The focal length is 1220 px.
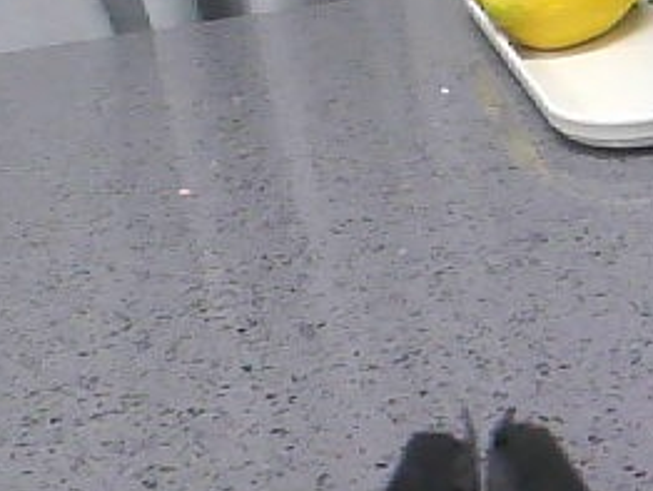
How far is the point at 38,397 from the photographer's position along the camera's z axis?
0.33m

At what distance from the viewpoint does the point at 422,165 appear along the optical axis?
0.43 meters

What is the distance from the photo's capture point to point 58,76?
2.113 ft

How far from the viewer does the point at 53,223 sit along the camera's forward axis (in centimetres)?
45.2

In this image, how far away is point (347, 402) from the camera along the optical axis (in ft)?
0.97

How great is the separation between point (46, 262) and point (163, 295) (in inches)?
2.42

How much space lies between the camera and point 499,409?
0.28 metres

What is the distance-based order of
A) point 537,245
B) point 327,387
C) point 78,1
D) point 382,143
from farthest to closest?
point 78,1 → point 382,143 → point 537,245 → point 327,387

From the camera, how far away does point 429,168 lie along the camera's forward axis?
42.9 centimetres

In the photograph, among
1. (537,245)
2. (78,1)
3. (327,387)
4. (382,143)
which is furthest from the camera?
(78,1)

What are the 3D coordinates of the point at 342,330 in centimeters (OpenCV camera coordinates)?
(0.4, 2.3, 33.1)

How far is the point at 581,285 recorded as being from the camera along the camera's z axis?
1.063 ft

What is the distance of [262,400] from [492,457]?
201 millimetres

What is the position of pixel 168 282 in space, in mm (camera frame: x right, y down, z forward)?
(-48, 11, 384)

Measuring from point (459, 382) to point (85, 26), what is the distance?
1.564ft

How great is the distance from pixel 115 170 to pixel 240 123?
0.190 ft

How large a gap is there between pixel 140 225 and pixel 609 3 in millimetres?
221

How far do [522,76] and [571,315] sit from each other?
0.18 meters

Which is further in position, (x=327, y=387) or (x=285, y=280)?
(x=285, y=280)

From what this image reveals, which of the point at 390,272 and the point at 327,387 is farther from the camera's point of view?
the point at 390,272

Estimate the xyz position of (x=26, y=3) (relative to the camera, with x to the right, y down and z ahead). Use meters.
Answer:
(-0.164, -0.134, 0.701)

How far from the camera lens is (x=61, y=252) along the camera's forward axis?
1.386 feet

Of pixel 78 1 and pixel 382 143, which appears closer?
pixel 382 143
